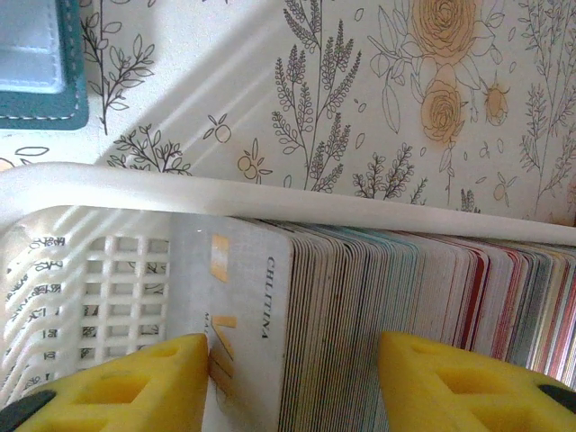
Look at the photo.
In the wrist camera image, what side-to-side and up-down translation aligns the tool tip with the card holder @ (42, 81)?
[A] left: 6.5cm, down: 6.5cm
[B] right: 6.5cm, down: 6.5cm
[C] left: 6.5cm, up: 6.5cm
[D] right: 6.5cm, up: 6.5cm
C
What forward distance along the approach axis separates the fingertips from the card holder?
[A] 2.6cm
[B] 4.2cm
[C] 6.8cm
[D] 1.6cm
A
